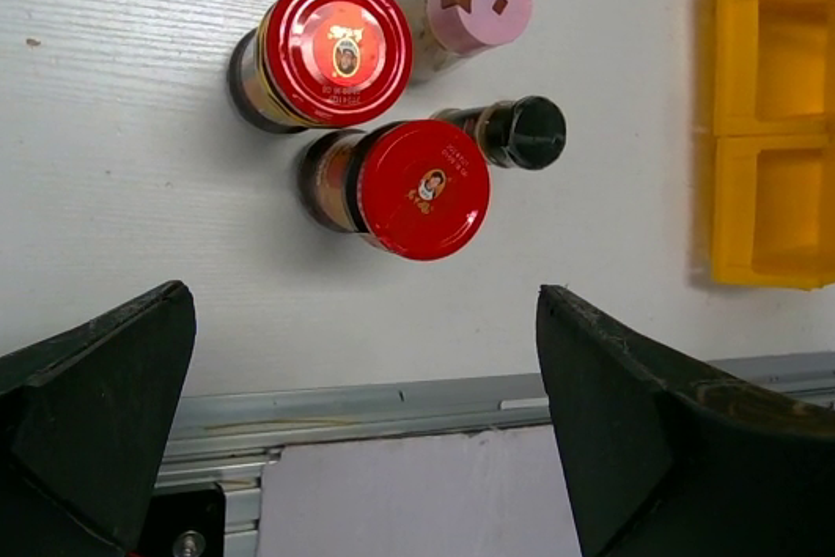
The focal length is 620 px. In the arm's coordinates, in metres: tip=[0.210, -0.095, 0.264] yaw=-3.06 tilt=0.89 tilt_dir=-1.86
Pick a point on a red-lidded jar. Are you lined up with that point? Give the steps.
Red-lidded jar: pixel (324, 63)
Going straight down, the gripper lands at: (211, 226)
Error right in the picture ≈ 0.028 m
Error up in the picture ≈ 0.077 m
Picture right, in the arm's axes = (cos(yaw), sin(yaw)) = (cos(-3.06), sin(-3.06)) = (-0.997, -0.082)
Picture up, in the arm's axes = (-sin(yaw), cos(yaw)) = (0.082, -0.997)
Move = error right * picture right + error up * picture up = 0.028 * (-0.997, -0.082) + 0.077 * (0.082, -0.997) = (-0.022, -0.079) m
New position = tip + move = (0.210, -0.095) + (-0.022, -0.079) = (0.188, -0.174) m
Length of the move = sqrt((-0.022)^2 + (-0.079)^2) = 0.082 m
Lined up (within 0.02 m)? 0.082 >= 0.02, so no
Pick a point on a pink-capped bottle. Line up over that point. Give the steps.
Pink-capped bottle: pixel (464, 10)
Going straight down, the gripper lands at: (211, 226)
Error right in the picture ≈ 0.112 m
Error up in the picture ≈ 0.114 m
Picture right, in the arm's axes = (cos(yaw), sin(yaw)) = (cos(-3.06), sin(-3.06)) = (-0.997, -0.082)
Picture up, in the arm's axes = (-sin(yaw), cos(yaw)) = (0.082, -0.997)
Move = error right * picture right + error up * picture up = 0.112 * (-0.997, -0.082) + 0.114 * (0.082, -0.997) = (-0.102, -0.123) m
New position = tip + move = (0.210, -0.095) + (-0.102, -0.123) = (0.108, -0.218) m
Length of the move = sqrt((-0.102)^2 + (-0.123)^2) = 0.160 m
Lined up before moving (within 0.02 m)? 0.160 >= 0.02, so no
